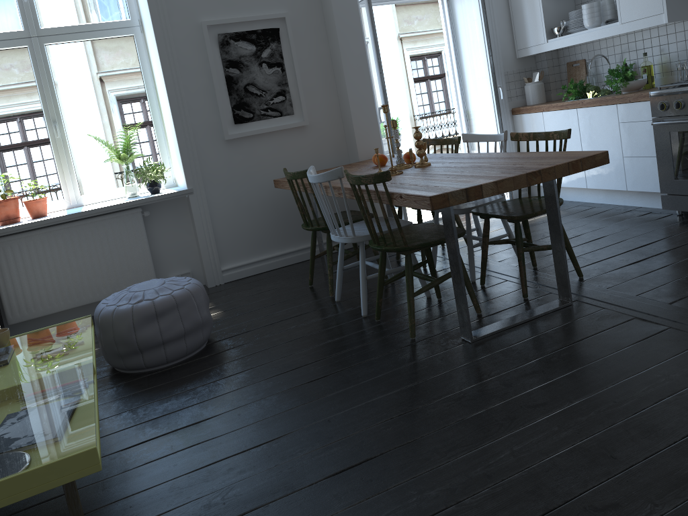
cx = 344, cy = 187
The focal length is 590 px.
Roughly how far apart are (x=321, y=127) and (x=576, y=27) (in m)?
2.30

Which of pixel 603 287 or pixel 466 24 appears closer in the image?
pixel 603 287

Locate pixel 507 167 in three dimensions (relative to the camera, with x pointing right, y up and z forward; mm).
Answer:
(804, 98, 2909)

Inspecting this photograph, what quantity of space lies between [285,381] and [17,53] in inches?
131

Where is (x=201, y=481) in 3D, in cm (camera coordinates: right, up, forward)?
(-47, -98, 197)

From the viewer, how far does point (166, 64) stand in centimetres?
429

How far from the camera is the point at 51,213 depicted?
14.5ft

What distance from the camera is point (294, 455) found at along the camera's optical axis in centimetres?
202

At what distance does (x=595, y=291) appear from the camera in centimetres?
301

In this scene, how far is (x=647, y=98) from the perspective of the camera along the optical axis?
4.24 m

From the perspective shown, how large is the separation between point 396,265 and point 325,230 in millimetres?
713

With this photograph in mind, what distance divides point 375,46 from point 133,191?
88.4 inches

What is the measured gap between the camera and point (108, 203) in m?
4.34

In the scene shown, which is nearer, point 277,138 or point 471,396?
point 471,396

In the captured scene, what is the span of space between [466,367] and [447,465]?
2.18 ft

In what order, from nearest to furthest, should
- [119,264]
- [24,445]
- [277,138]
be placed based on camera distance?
1. [119,264]
2. [277,138]
3. [24,445]

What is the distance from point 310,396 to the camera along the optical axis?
245 cm

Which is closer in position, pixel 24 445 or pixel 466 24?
pixel 24 445

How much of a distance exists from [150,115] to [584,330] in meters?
3.59

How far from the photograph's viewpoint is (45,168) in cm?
447

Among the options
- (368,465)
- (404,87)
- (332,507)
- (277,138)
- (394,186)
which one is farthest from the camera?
(404,87)

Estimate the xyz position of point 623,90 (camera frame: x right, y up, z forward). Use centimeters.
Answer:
(216, 75, 458)

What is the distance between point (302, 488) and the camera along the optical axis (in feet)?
6.02
